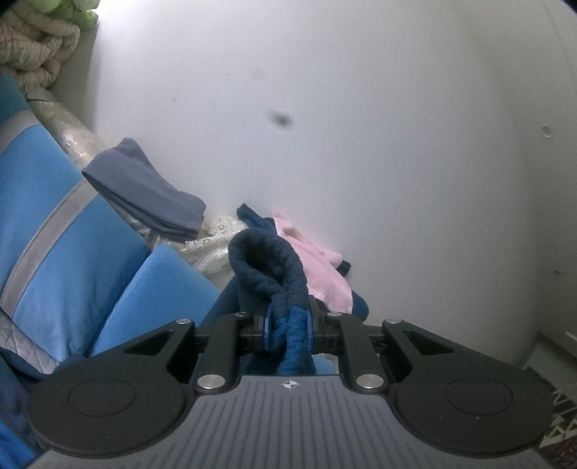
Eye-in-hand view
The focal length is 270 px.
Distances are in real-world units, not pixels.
Straight-line distance, the spot at pixel x=150, y=80 to the spot at pixel x=459, y=377: 842 millimeters.
The distance between the camera and the spot at pixel x=459, y=377 comes out to 55 millimeters.
The spot at pixel x=317, y=140 lies at roughly 775 millimeters from the camera.
The z-distance from the camera to the spot at pixel x=223, y=51 is 610 millimeters.
A string stretched from the spot at pixel x=223, y=51 to the spot at pixel x=317, y=140 would measure 398 millimeters.
Of the spot at pixel x=220, y=60 and the spot at pixel x=349, y=113, nearest the camera position is the spot at pixel x=220, y=60.
